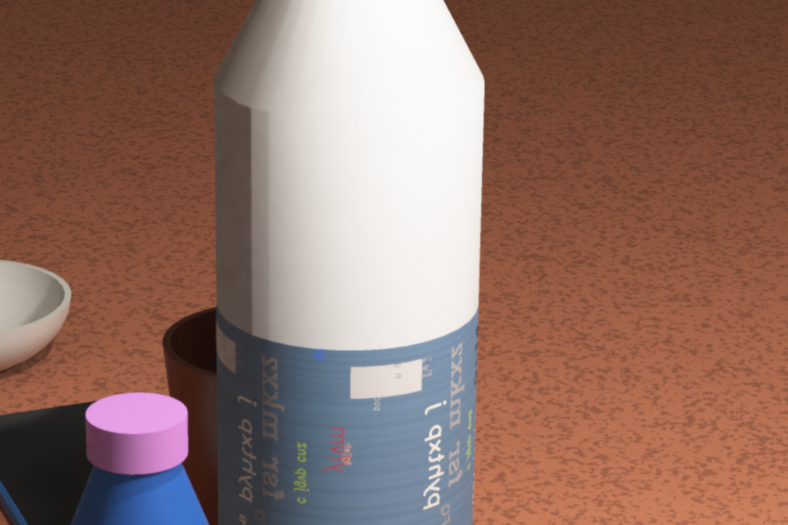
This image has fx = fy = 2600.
By my estimate, the spot at [255, 63] is 32 inches from the camera.
In this image, the depth of the spot at [522, 171] is roughly 59 inches.
Looking through the camera, the spot at [132, 504] is about 30 inches away.
Relative to the camera, the spot at [139, 481] sits at a depth of 30 inches.
In this image, the depth of the spot at [144, 431] is roughly 30 inches.
